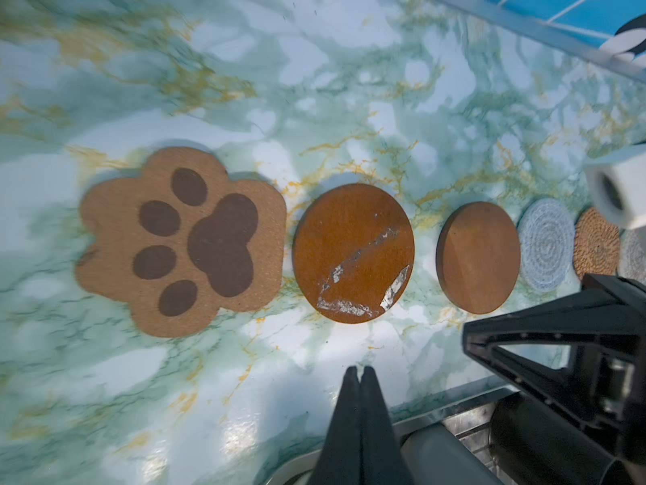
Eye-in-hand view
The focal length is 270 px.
Which sits further from the lens, pixel (x=267, y=212) or pixel (x=431, y=352)? -> pixel (x=431, y=352)
How far away does pixel (x=408, y=313) sit from the point where this was shot? -> 25.6 cm
Find the distance between pixel (x=398, y=72) and pixel (x=557, y=234). -> 26.7 cm
Depth reading at pixel (x=557, y=234)? -> 30.0 cm
Is the camera closer to pixel (x=398, y=72) than to pixel (x=128, y=81)? -> nope
Depth reading at pixel (x=514, y=178)? -> 28.4 cm
dist pixel (x=267, y=212) to pixel (x=128, y=81)? -> 11.5 cm
